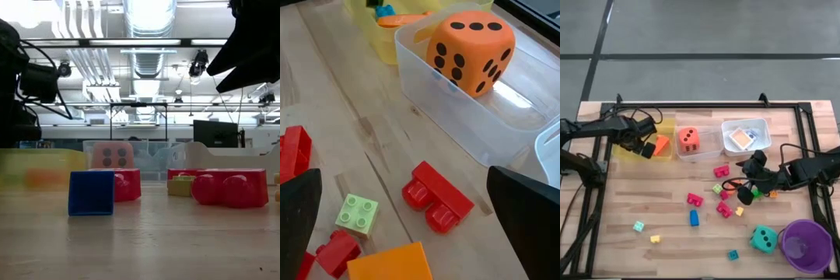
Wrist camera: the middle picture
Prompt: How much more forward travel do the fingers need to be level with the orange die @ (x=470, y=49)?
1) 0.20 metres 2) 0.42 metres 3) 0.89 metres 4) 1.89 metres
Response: 1) 0.20 metres

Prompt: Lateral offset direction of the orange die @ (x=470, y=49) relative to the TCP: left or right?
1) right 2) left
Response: 1) right

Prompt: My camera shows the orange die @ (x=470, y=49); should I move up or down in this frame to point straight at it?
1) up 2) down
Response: 1) up

